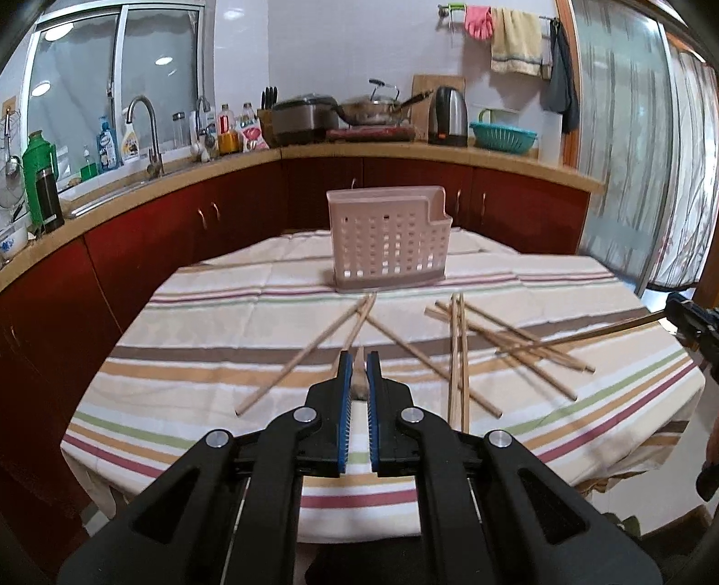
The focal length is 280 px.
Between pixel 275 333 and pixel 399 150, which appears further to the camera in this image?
pixel 399 150

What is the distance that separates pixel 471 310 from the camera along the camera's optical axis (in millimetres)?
383

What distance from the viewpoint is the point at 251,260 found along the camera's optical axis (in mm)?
572

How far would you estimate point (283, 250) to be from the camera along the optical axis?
1.986ft

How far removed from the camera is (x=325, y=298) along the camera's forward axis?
0.42m

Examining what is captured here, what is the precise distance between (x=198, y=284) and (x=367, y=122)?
88.2cm

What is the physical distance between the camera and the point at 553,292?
0.42 m

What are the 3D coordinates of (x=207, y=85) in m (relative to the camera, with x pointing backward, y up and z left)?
(-1.064, 1.141, 0.838)

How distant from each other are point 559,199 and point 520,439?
71.7cm

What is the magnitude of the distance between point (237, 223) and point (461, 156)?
0.74 meters

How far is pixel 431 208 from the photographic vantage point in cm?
43.3

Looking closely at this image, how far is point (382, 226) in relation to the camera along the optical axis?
379 mm

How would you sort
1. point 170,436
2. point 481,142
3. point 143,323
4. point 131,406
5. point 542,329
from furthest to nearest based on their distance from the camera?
1. point 481,142
2. point 143,323
3. point 542,329
4. point 131,406
5. point 170,436

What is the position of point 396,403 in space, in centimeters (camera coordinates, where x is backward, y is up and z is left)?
(-8.6, -3.6, -1.2)

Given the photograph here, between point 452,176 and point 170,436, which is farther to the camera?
point 452,176

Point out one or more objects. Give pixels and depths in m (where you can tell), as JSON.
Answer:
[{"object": "teal basket", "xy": [504, 135], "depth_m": 0.823}, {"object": "green thermos", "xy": [38, 154]}, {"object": "pink perforated utensil holder", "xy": [390, 240], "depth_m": 0.393}, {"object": "striped tablecloth", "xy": [214, 361], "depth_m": 0.310}, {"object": "kitchen counter", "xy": [315, 149], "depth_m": 0.905}, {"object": "kettle", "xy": [449, 117], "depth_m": 0.779}]

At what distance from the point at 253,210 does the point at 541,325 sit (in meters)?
0.94

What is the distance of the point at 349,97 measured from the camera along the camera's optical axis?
4.103ft
